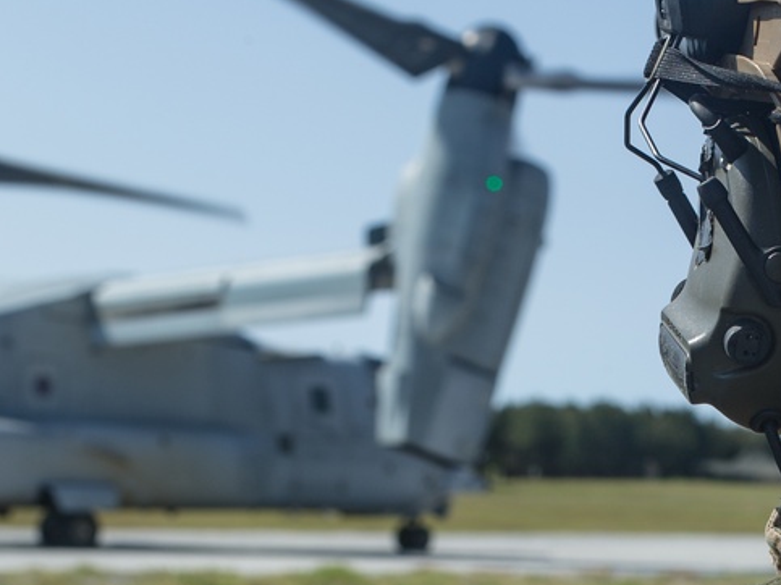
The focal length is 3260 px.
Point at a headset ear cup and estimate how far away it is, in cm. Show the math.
Location: (752, 306)
Endpoints: (734, 155), (767, 419)
Apparent size = √((767 − 734)² + (419 − 155)²) = 266 px
Real size ≈ 9.6 cm
Depth = focal length × real size / apparent size = 3260 × 9.6 / 266 = 117.7 cm
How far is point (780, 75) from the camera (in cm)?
114.6
